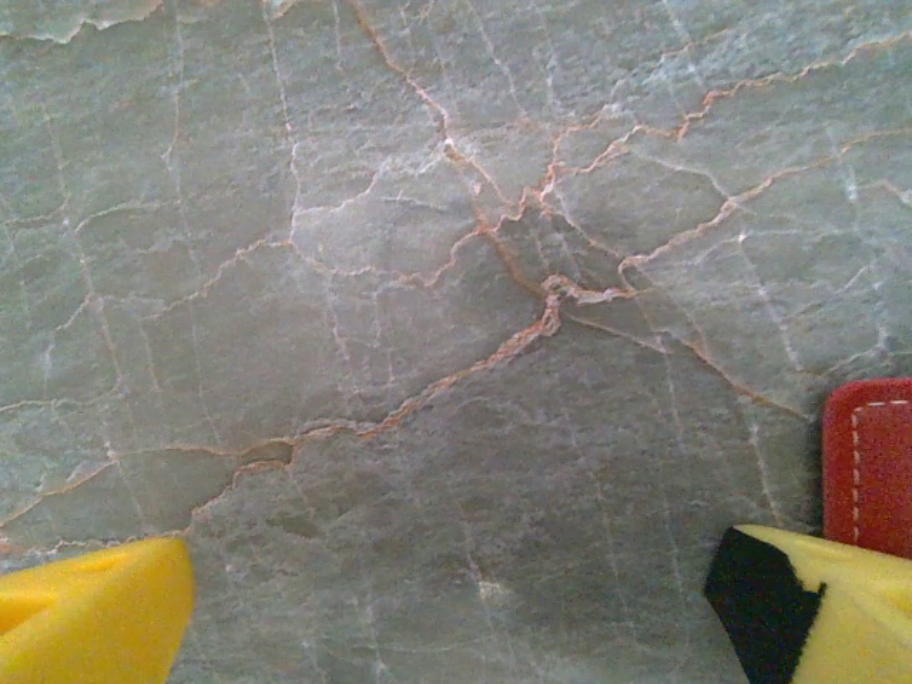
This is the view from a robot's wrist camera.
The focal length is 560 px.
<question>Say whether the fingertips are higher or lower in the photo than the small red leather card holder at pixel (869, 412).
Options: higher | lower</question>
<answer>lower</answer>
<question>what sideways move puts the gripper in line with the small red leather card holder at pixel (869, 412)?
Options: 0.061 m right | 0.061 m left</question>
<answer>0.061 m right</answer>
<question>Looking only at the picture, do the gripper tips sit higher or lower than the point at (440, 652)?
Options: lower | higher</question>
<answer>higher</answer>
